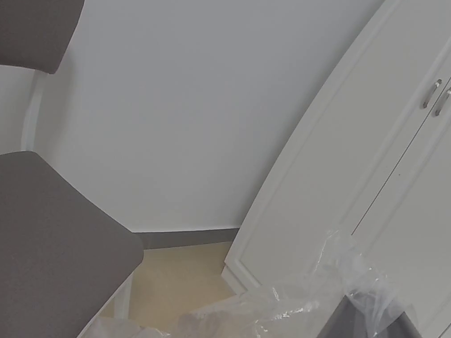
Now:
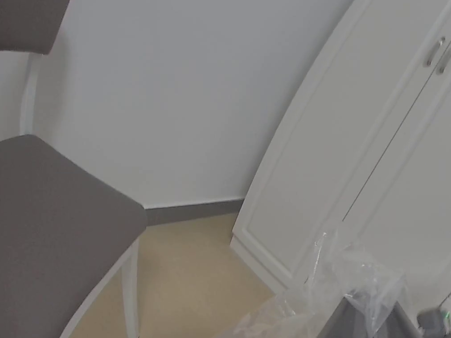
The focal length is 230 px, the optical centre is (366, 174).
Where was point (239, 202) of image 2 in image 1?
[234, 231]
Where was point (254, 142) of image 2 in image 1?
[251, 173]
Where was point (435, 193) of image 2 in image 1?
[429, 233]
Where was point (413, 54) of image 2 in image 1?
[410, 95]
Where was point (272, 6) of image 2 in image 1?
[276, 42]
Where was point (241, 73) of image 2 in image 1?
[242, 106]
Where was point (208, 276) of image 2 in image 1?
[199, 305]
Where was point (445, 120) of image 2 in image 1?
[440, 161]
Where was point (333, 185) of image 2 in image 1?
[328, 222]
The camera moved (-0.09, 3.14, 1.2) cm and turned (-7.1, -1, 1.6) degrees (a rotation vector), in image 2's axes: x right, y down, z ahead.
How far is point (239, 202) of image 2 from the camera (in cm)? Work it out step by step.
In image 1: (234, 231)
Lens distortion: too large to triangulate
Estimated depth ≈ 114.1 cm
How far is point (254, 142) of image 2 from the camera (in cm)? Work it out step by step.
In image 1: (251, 173)
Lens distortion: too large to triangulate
Estimated depth ≈ 101.4 cm
